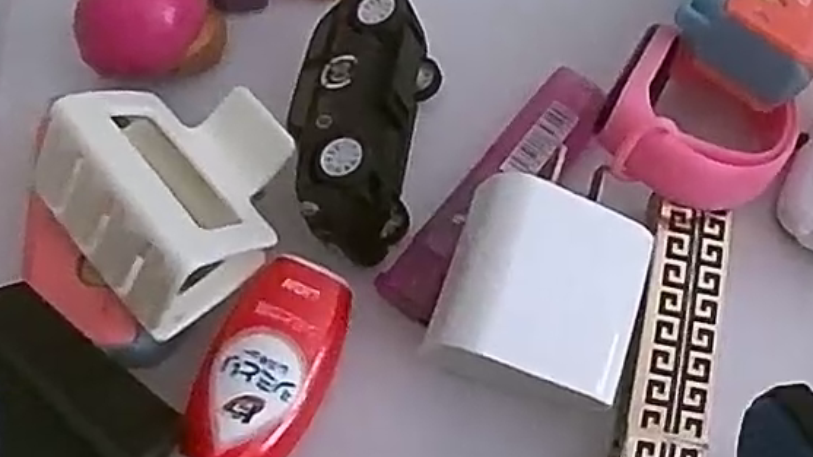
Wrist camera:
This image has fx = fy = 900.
<question>What's the camera depth reading for the pink watch? Answer in cm.</question>
<answer>20.6</answer>
<question>The white charger near 542,297 width? Answer in cm.</question>
<answer>4.4</answer>
<question>Distance of the white charger near 542,297 from the lens? Answer in cm.</question>
<answer>18.7</answer>
